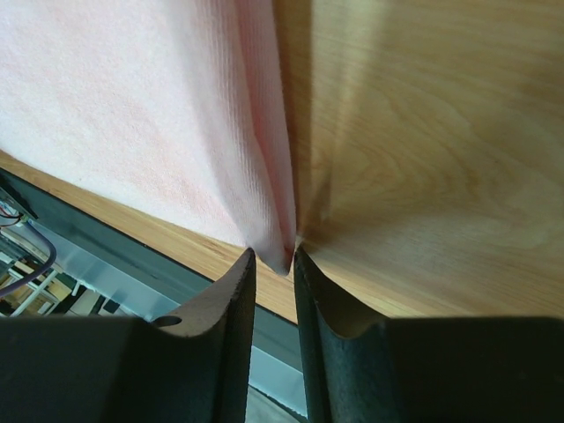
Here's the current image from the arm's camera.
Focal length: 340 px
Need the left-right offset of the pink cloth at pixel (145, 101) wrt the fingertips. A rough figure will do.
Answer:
Estimate: 0.04 m left.
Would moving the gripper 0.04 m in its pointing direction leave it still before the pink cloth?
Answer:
no
